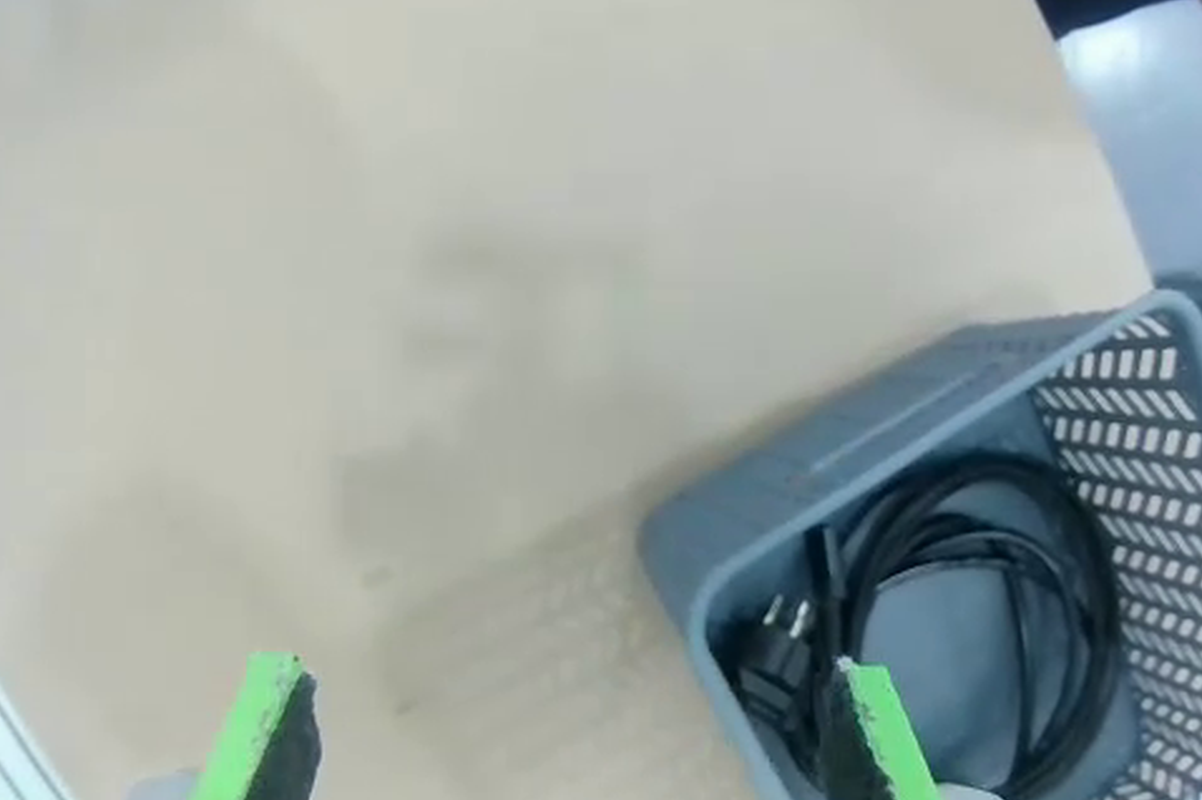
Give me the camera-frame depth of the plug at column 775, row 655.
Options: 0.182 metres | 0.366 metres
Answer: 0.366 metres
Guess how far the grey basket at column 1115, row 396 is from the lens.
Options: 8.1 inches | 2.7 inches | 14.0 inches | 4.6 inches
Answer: 14.0 inches
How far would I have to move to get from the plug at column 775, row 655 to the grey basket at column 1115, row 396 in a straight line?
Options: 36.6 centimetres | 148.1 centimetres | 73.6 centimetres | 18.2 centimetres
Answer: 18.2 centimetres
